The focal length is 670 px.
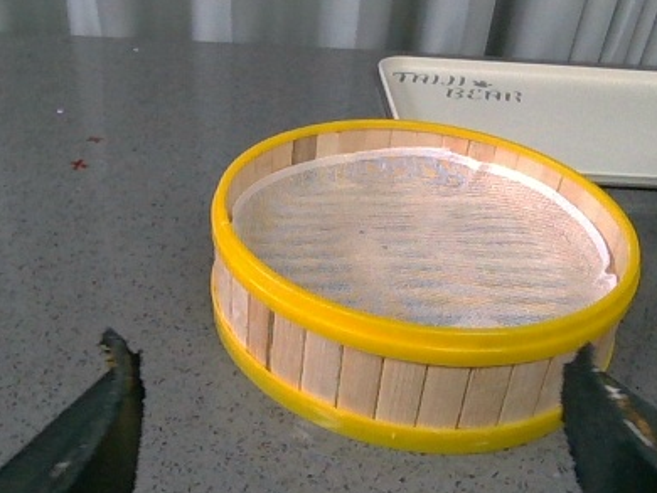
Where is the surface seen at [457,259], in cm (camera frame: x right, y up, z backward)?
(7.2, -0.8, -38.3)

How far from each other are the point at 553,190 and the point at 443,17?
0.437 meters

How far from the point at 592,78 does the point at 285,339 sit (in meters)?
0.612

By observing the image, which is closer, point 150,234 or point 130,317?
point 130,317

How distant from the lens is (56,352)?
33.2 cm

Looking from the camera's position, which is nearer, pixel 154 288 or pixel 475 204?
pixel 154 288

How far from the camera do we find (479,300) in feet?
1.158

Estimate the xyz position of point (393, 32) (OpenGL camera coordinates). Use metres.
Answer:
(0.077, 0.255, -0.805)

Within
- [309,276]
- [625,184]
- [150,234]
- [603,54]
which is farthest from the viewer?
[603,54]

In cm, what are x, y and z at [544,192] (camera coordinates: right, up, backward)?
(13.1, 3.3, -41.8)

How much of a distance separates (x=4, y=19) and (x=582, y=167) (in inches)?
25.99

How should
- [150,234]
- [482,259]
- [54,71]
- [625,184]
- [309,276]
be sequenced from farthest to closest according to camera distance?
[54,71] → [625,184] → [150,234] → [482,259] → [309,276]

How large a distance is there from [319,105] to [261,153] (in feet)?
0.858

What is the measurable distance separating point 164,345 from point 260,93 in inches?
14.85

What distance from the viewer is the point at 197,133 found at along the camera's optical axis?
56.4 cm

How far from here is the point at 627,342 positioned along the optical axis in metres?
0.382

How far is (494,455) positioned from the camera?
30.4 cm

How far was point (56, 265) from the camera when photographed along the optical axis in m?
0.393

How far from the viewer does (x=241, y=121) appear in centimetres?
59.3

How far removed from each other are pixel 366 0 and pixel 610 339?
0.557 m

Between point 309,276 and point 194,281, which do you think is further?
point 194,281

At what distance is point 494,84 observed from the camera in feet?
2.400

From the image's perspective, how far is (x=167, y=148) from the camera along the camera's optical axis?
537 mm
